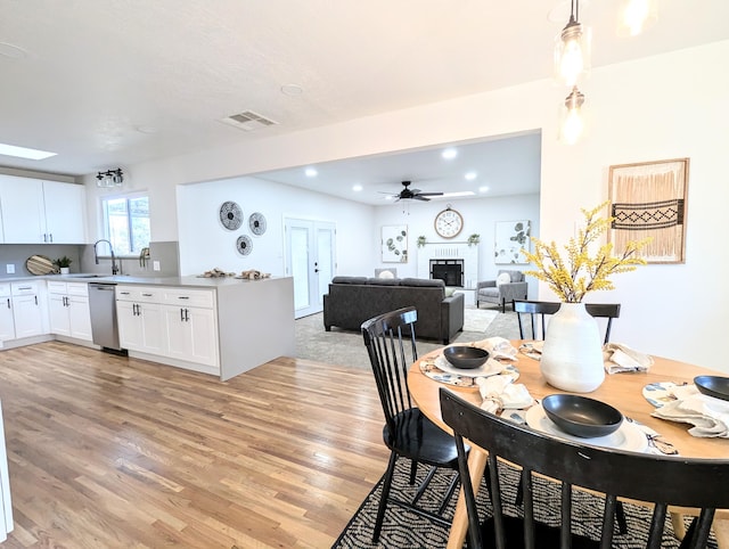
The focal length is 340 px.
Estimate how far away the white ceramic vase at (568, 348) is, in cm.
116.7
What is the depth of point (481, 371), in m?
1.42
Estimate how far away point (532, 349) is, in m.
1.68
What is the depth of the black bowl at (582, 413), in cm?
96.3
